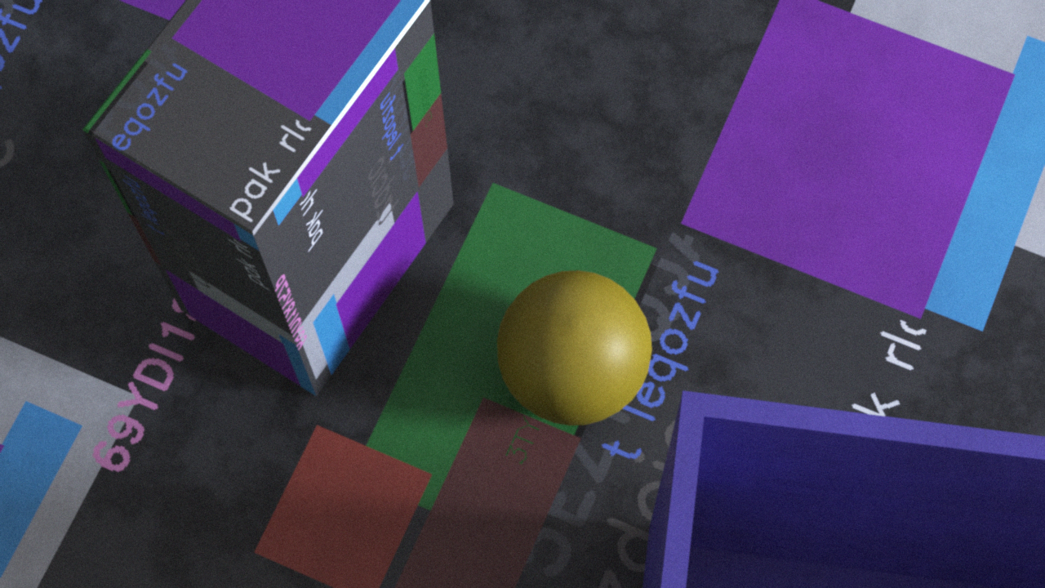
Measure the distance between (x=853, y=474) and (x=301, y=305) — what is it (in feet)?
0.636

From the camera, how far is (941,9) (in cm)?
75.7

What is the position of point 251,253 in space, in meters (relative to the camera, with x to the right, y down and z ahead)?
(-0.083, -0.012, 0.569)

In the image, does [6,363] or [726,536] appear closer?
[726,536]

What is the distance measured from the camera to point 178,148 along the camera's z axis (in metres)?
0.557

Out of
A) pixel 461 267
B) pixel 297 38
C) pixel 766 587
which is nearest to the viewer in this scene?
pixel 297 38

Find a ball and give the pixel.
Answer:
(574, 348)

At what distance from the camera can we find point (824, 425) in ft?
1.708

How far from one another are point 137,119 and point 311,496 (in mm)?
186

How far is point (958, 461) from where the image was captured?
20.86 inches

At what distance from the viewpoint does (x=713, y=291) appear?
2.348ft

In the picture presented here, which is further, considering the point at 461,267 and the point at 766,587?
the point at 461,267

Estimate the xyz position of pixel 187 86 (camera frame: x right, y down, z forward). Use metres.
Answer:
(-0.102, -0.063, 0.564)

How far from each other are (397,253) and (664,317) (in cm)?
10.6

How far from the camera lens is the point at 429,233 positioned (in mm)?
720

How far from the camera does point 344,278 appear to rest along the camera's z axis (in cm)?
65.2

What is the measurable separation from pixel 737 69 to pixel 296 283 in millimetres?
231

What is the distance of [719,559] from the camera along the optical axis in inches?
26.64
